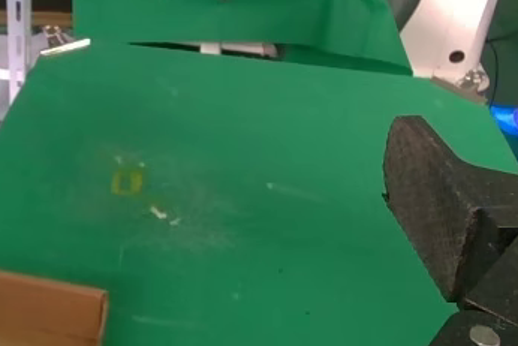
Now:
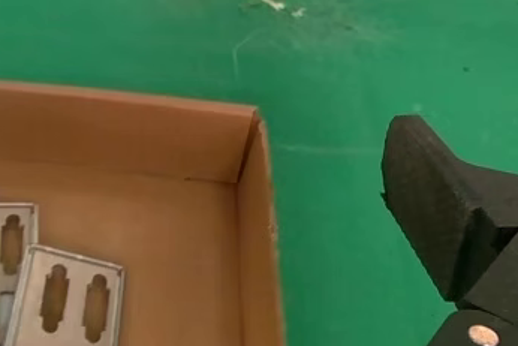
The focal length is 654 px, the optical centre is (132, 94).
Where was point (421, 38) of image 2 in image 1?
[255, 245]
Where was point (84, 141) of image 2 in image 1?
[1, 305]
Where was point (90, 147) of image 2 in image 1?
[5, 309]
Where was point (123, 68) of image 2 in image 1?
[43, 255]
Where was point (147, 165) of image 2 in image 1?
[40, 324]
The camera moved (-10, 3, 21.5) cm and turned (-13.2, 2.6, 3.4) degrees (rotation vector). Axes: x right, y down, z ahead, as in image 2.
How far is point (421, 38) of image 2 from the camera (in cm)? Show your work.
In image 1: (255, 245)
Lens distortion: small
With the camera's turn undone = (255, 245) rotated by (13.2, -2.6, -3.4) degrees = (226, 85)
Disparity in x = 226 − 421 = -195 px
Pixels from centre = 226 − 132 = 94 px
Depth = (focal length × move right − pixels from centre × move ahead) ÷ disparity = (654 × (-10) − 94 × 21.5) ÷ (-195) = (-6540 − 2021) ÷ (-195) = -8561 ÷ (-195) = 43.9 cm
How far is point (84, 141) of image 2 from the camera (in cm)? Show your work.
In image 1: (1, 305)
Lens distortion: small
With the camera's turn undone = (1, 305) rotated by (13.2, -2.6, -3.4) degrees = (-15, 157)
Disparity in x = -15 − 84 = -99 px
Pixels from centre = -15 − 132 = -147 px
Depth = (focal length × move right − pixels from centre × move ahead) ÷ disparity = (654 × (-10) − (-147) × 21.5) ÷ (-99) = (-6540 − (-3160.5)) ÷ (-99) = -3379.5 ÷ (-99) = 34.1 cm
